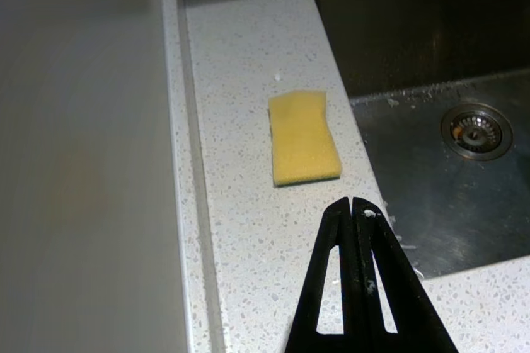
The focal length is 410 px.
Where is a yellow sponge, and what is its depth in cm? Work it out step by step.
Position in the image: (305, 153)
Opposite edges: (272, 140), (329, 132)
Span in pixels = √((329 - 272)² + (140 - 132)²) = 58 px
Physical span ≈ 5.0 cm
Distance from the camera = focal length × physical span / span in pixels = 410 × 5.0 / 58 = 35.3 cm
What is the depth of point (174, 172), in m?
0.33
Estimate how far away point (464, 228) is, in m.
0.60
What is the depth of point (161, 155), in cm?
31.5
